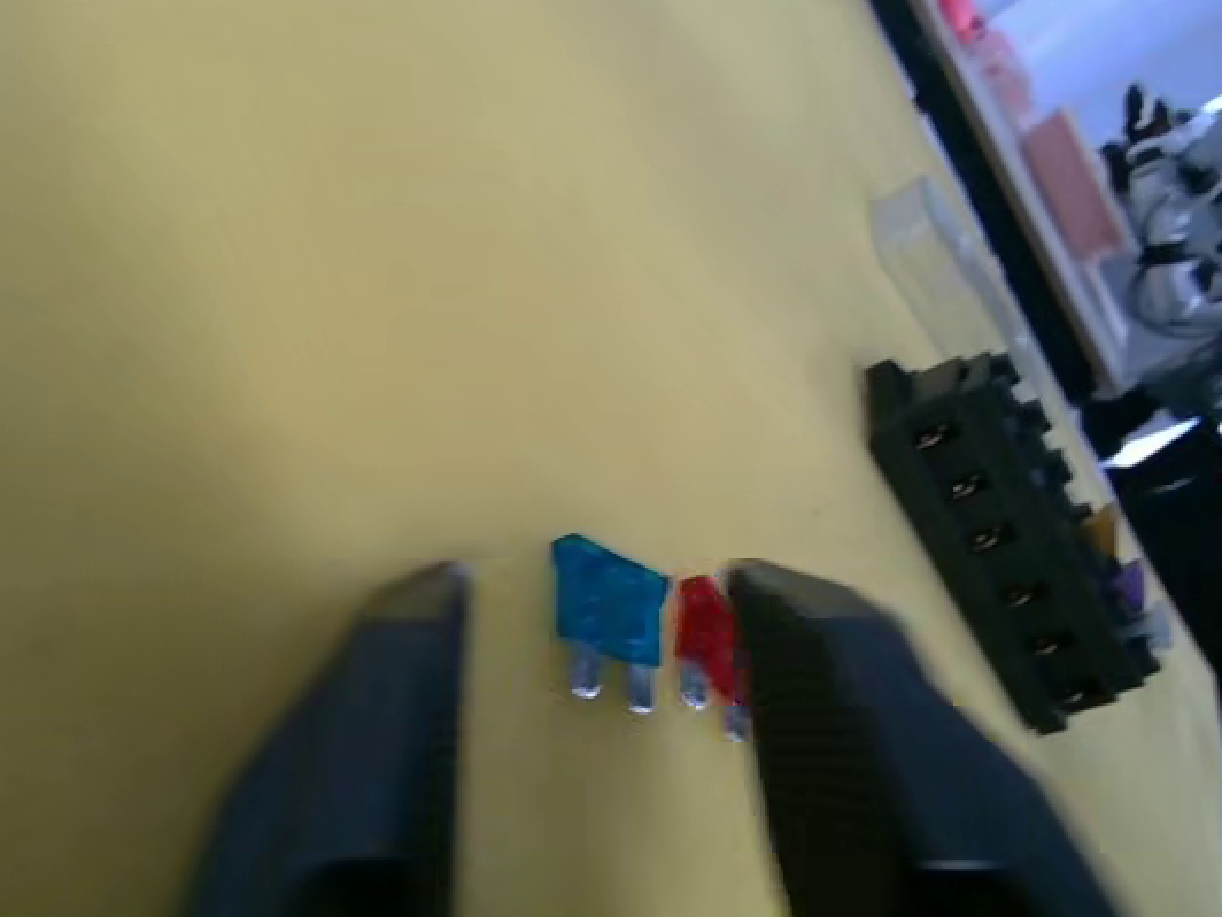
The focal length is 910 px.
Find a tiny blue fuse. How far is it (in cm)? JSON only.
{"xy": [612, 596], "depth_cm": 11.3}
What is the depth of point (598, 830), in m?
0.10
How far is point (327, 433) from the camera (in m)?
0.10
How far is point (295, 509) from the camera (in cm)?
9.2
